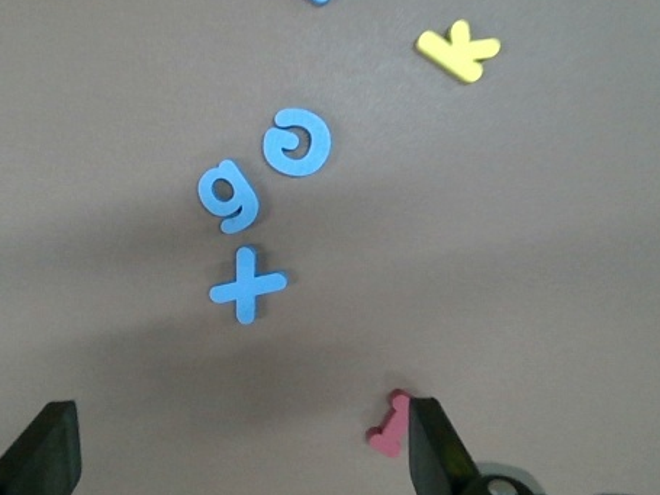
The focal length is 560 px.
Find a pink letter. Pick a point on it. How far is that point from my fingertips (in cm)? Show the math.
Where the fingertips would meet: pixel (244, 408), depth ~ 16.4 cm
Pink letter: pixel (390, 424), depth ~ 27.7 cm
Forward = object depth - fingertip depth = 27.7 - 16.4 = 11.3 cm
Right of the fingertips ~ 6.5 cm
Down from the fingertips ~ 4.9 cm
Straight-line distance = sqrt(forward**2 + right**2 + down**2) = sqrt(11.3**2 + 6.5**2 + 4.9**2) = 13.9 cm
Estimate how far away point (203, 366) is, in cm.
28.2
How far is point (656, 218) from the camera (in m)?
0.269
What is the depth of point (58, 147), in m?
0.272
